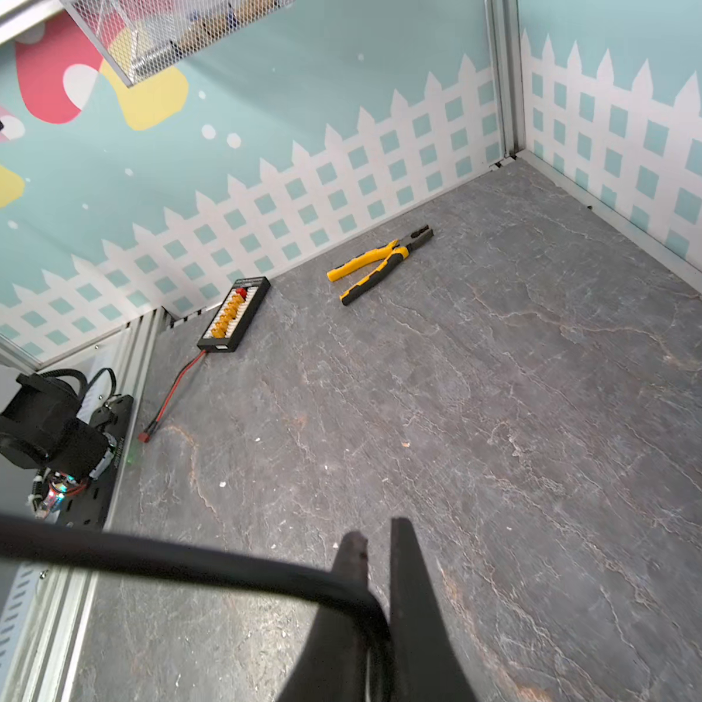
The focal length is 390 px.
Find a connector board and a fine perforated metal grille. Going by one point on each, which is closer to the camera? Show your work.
Connector board: at (234, 315), depth ~ 63.1 cm
Fine perforated metal grille: at (144, 35), depth ~ 40.9 cm
Compare the depths: 40.9 < 63.1
Answer: fine perforated metal grille
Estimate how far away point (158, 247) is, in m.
0.69
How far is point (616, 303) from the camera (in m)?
0.43
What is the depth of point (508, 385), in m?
0.41
